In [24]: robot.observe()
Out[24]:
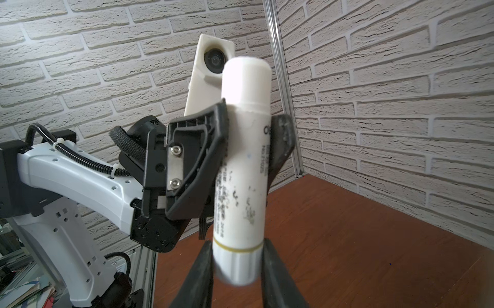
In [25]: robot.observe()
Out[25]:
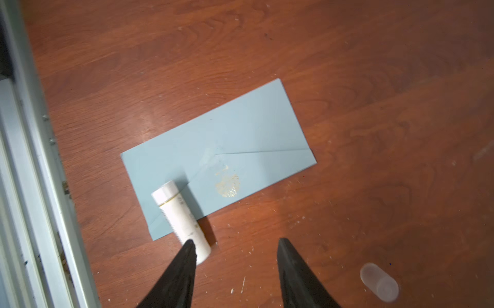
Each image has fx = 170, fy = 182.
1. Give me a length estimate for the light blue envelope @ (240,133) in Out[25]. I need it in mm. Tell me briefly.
Maybe 222 millimetres.
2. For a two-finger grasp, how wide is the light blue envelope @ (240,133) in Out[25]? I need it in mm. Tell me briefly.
Around 111 millimetres across.
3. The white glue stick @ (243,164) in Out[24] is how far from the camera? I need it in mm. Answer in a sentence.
The white glue stick @ (243,164) in Out[24] sits about 72 millimetres away.
